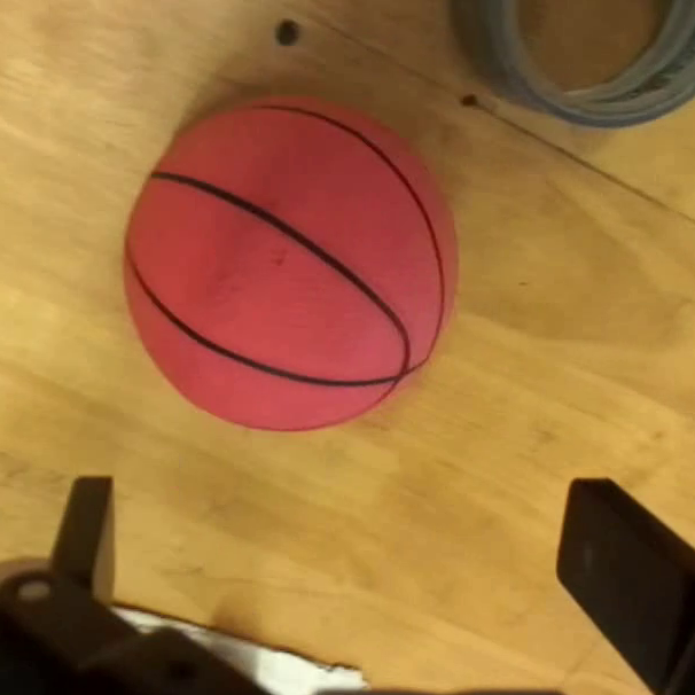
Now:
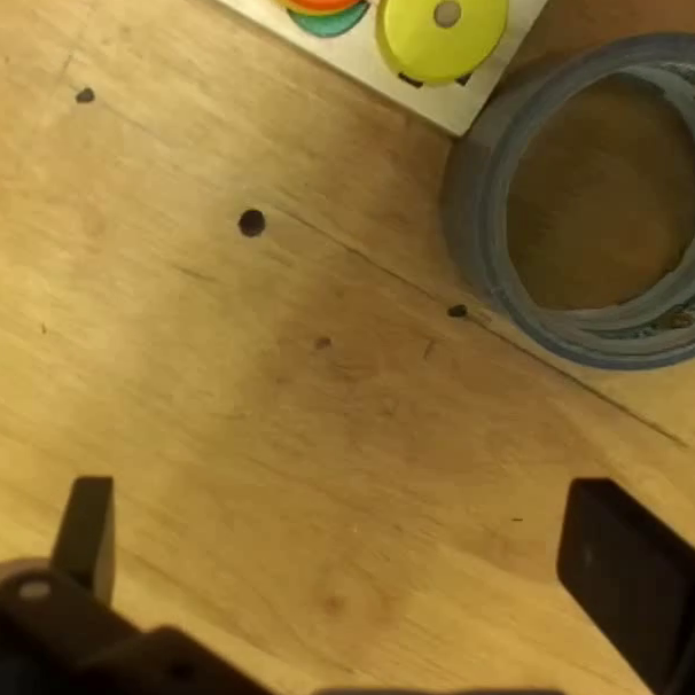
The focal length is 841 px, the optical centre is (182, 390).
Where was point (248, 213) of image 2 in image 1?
[283, 24]
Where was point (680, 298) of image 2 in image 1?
[660, 65]
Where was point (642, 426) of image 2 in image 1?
[626, 190]
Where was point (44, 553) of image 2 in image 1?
[119, 349]
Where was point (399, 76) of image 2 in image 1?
out of view
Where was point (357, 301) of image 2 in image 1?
[381, 97]
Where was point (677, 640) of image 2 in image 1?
on the gripper
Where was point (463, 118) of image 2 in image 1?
out of view
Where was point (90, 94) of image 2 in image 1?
out of view
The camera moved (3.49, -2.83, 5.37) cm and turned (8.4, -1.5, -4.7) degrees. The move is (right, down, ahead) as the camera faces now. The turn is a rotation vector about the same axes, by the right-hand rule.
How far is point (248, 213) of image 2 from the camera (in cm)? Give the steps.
In image 1: (283, 24)
Lens distortion: small
Corrected for the turn = (283, 24) rotated by (-8.4, 1.5, 4.7) degrees = (323, 171)
Disparity in x = 323 - 248 = 75 px
Pixels from centre = 323 - 182 = 141 px
Depth = (focal length * move right - pixels from centre * move ahead) / disparity = (841 * 3.49 - 141 * 5.37) / 75 = (2935.09 - 757.17) / 75 = 2177.92 / 75 = 29.0 cm
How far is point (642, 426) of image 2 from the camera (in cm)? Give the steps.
In image 1: (626, 190)
Lens distortion: small
Corrected for the turn = (626, 190) rotated by (-8.4, 1.5, 4.7) degrees = (655, 352)
Disparity in y = 352 - 426 = -74 px
Pixels from centre = 352 - 390 = -38 px
Depth = (focal length * move down - pixels from centre * move ahead) / disparity = (841 * (-2.83) - (-38) * 5.37) / (-74) = (-2380.03 - (-204.06)) / (-74) = -2175.97 / (-74) = 29.4 cm
